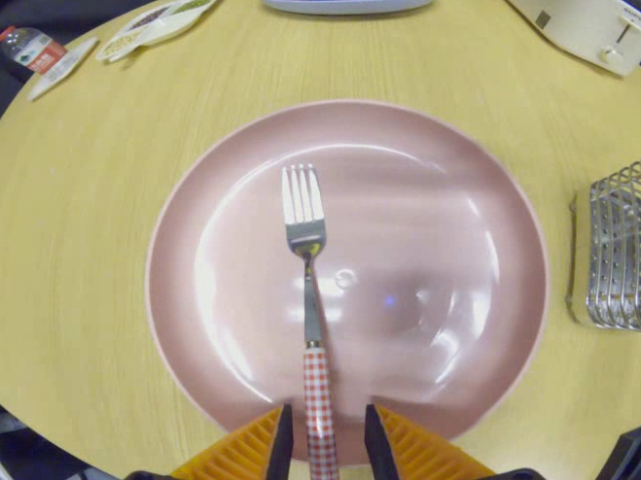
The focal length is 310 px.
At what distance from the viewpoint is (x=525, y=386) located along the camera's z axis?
0.130m

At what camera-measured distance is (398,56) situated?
191mm

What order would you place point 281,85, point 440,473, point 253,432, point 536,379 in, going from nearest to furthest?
point 440,473 < point 253,432 < point 536,379 < point 281,85

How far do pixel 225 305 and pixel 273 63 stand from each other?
20.3 cm

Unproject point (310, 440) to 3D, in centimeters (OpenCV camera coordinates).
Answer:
(-0.6, 10.1, 11.1)

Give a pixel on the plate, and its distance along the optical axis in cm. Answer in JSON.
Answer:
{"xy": [466, 241], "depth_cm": 14.6}

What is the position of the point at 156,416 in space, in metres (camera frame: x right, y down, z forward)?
(-0.112, 0.127, 0.152)

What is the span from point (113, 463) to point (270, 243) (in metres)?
0.251

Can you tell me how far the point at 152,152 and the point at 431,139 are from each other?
18.8cm

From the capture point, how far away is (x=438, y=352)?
0.449 ft

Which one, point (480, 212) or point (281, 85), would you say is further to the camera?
point (281, 85)

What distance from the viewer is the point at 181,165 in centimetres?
19.1

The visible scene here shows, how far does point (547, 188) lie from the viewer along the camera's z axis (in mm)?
154

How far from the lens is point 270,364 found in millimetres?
144

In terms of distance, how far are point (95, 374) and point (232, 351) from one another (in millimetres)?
131

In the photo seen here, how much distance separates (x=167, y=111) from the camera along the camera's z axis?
0.684ft

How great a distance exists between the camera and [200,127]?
19.7 cm

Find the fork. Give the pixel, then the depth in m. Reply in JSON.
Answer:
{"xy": [307, 310], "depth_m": 0.145}

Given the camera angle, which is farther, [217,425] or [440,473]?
[217,425]
